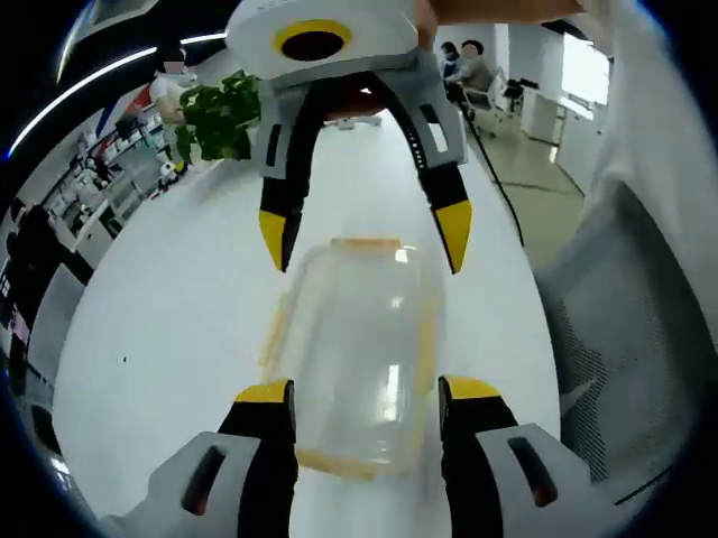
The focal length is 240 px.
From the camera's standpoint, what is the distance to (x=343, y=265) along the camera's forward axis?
28.8cm

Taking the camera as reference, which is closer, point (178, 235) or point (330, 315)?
point (330, 315)

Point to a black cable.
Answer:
(494, 168)

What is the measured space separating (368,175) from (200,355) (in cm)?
40.0

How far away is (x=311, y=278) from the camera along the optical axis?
0.922 ft

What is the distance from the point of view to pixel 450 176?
11.4cm

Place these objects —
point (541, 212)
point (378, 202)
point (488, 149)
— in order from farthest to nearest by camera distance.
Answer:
point (488, 149)
point (541, 212)
point (378, 202)

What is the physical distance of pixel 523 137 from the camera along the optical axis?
98.68 inches

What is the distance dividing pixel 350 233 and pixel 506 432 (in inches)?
11.70

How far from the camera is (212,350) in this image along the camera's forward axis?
23.0 cm

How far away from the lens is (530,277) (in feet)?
0.805

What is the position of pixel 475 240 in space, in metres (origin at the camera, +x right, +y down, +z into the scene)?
(0.147, -0.039, 0.292)

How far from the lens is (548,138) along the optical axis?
2.310 m

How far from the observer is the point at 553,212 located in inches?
58.42

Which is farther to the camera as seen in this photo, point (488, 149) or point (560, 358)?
point (488, 149)

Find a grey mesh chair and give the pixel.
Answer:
(628, 335)

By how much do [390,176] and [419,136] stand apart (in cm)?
32.2

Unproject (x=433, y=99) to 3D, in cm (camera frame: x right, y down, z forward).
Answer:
(3.5, -8.6, 9.4)

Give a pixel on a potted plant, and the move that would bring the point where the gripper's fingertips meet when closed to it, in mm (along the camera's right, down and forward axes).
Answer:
[218,118], offset (-325, -390, 251)

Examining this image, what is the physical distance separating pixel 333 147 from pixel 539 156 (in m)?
2.943

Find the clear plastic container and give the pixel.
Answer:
(359, 335)

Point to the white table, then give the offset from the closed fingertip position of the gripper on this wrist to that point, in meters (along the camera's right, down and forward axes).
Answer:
[168,314], offset (-0.298, 0.018, 0.144)
